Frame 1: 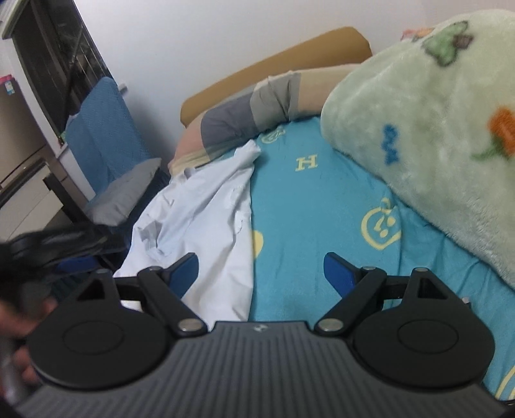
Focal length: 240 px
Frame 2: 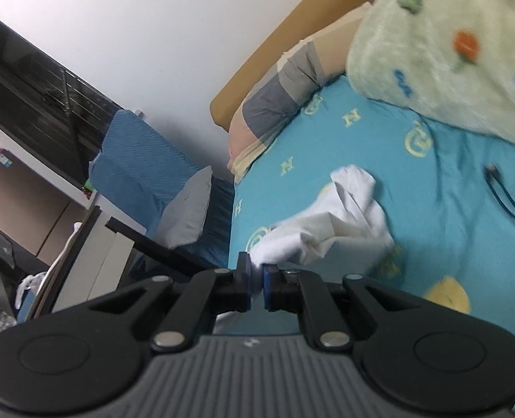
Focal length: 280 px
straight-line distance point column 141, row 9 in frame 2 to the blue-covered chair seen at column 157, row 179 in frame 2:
824 mm
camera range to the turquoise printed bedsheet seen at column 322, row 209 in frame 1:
319 mm
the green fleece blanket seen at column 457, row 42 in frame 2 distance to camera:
234 mm
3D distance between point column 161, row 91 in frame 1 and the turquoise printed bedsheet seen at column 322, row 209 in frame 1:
1057 mm
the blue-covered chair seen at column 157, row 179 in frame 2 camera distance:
1331 mm
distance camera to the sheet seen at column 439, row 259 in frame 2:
265 mm
